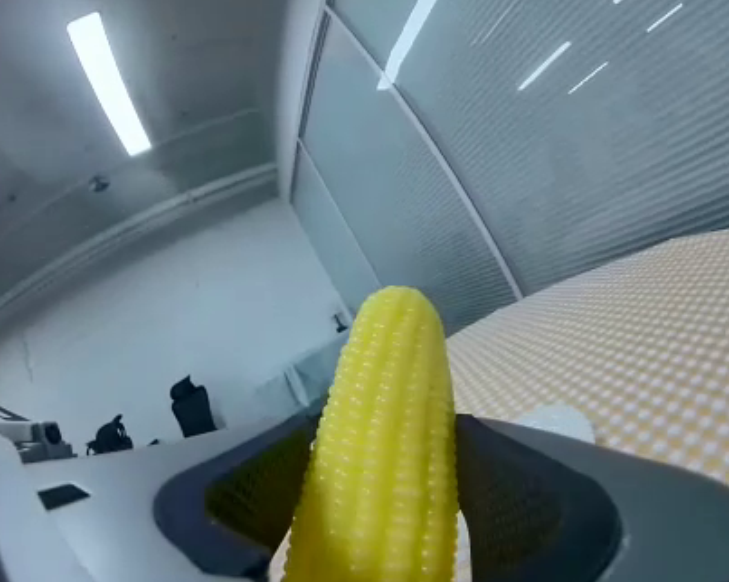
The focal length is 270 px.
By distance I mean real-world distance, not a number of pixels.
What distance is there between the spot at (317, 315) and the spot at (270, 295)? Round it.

55 cm.

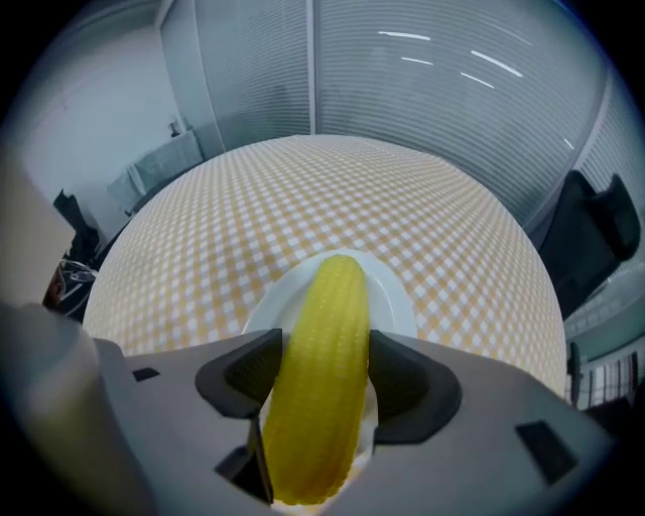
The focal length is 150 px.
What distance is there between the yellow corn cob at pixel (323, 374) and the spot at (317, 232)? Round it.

14 cm.

